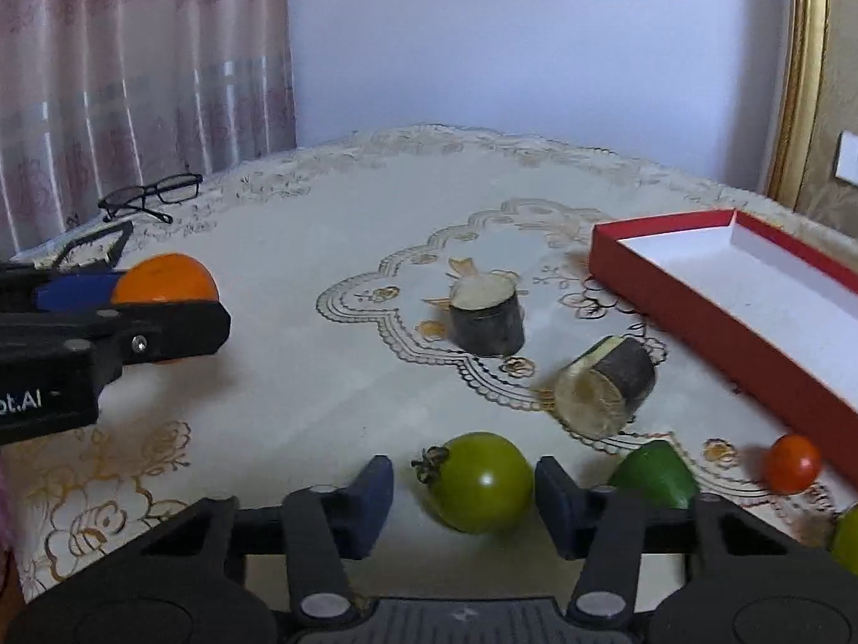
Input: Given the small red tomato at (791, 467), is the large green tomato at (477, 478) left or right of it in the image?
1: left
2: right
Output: 1: left
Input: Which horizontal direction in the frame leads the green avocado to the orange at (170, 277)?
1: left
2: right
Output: 1: left
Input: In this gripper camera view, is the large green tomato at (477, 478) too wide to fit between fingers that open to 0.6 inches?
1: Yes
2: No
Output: 1: Yes
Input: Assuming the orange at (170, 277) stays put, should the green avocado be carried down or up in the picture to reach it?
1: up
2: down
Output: 1: up
